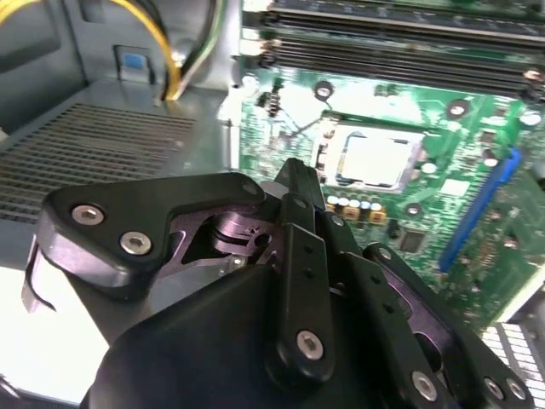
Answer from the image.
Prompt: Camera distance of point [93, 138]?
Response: 16 centimeters

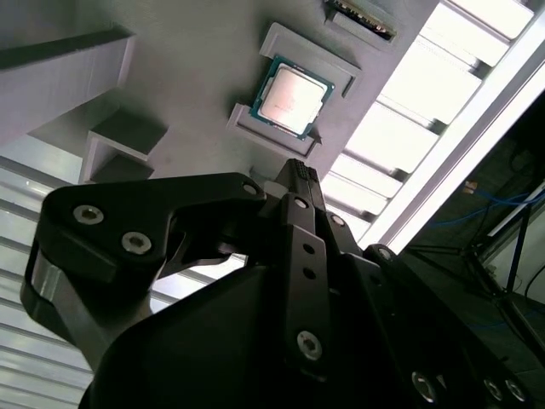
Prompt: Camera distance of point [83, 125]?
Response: 22 centimeters

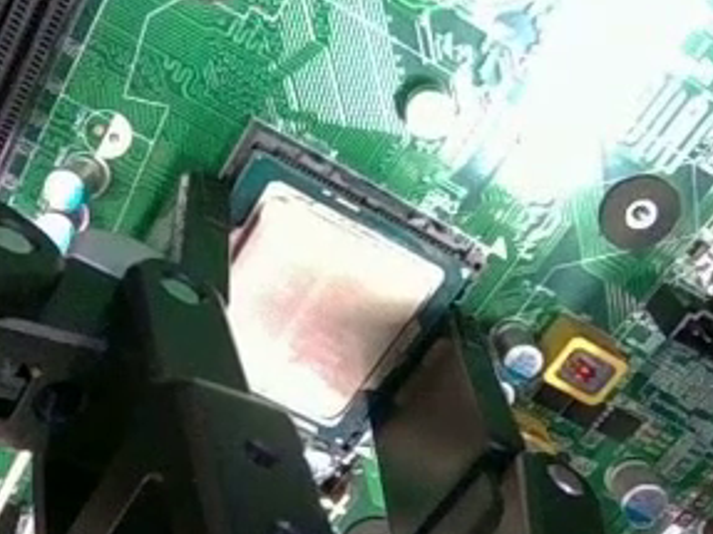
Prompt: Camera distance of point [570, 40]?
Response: 15 centimeters

